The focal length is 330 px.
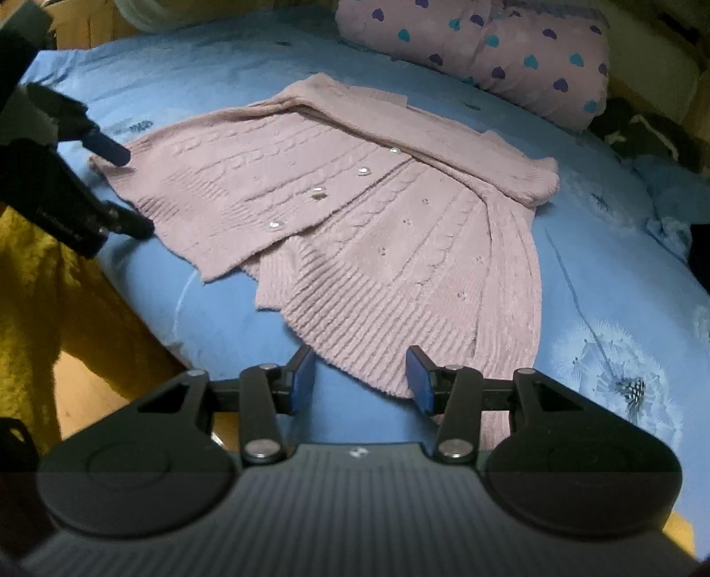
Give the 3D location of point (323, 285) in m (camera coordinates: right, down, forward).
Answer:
(-0.022, 0.006, 0.197)

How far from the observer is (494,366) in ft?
0.579

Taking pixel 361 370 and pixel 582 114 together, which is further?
pixel 582 114

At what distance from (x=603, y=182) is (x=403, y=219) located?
0.559 meters

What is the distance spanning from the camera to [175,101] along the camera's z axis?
403mm

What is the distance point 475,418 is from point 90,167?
14.35 inches

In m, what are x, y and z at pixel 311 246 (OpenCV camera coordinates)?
(-0.032, -0.019, 0.216)

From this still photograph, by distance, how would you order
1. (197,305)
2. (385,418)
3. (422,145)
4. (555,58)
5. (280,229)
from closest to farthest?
1. (385,418)
2. (197,305)
3. (280,229)
4. (422,145)
5. (555,58)

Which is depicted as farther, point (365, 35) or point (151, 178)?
point (365, 35)

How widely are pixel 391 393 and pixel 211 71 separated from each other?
2.268ft

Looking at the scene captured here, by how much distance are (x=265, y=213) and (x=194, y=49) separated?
822mm

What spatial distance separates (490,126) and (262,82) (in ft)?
1.477

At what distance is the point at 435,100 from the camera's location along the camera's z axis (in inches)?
24.21

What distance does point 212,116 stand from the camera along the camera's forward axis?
0.335m

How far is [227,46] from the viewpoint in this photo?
713 mm

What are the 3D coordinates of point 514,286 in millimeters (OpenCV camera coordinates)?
(116, 8, 229)

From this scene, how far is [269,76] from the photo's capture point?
53.5 centimetres

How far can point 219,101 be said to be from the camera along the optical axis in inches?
16.43

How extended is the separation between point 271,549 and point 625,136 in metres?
1.335

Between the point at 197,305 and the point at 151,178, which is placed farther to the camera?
the point at 151,178

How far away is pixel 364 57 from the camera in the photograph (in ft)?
2.653

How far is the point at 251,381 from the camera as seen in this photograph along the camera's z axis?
87mm

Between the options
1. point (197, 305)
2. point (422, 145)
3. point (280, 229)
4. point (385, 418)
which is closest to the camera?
point (385, 418)
